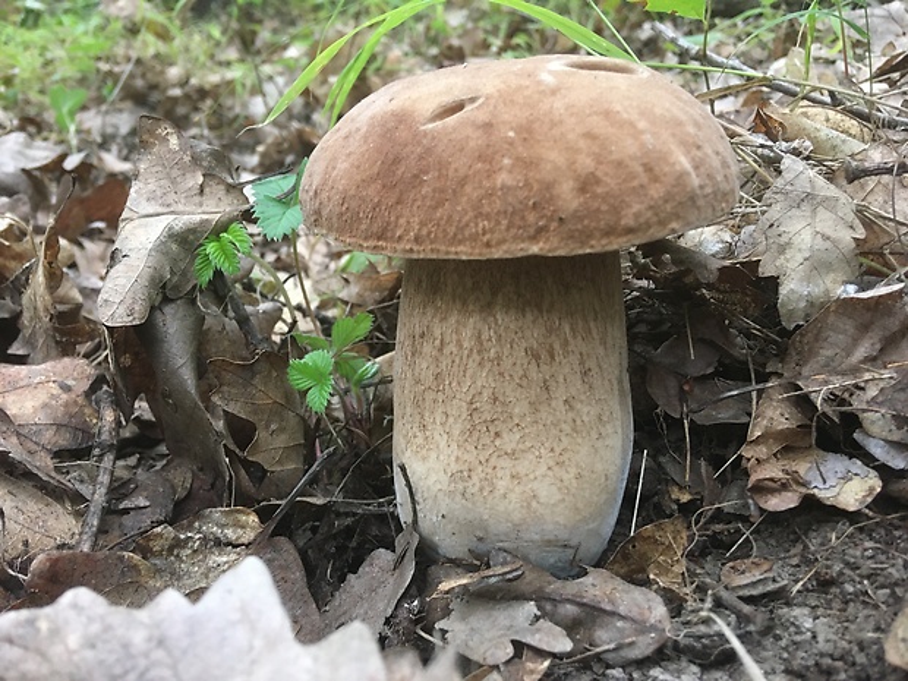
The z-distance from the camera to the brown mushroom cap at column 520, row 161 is 271 mm.
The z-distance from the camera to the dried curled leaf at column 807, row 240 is 341 mm.
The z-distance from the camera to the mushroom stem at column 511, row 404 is 313 mm.
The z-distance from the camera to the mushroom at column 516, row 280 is 307 mm.
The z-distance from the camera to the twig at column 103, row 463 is 353 mm.
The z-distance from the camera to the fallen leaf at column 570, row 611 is 297 mm.
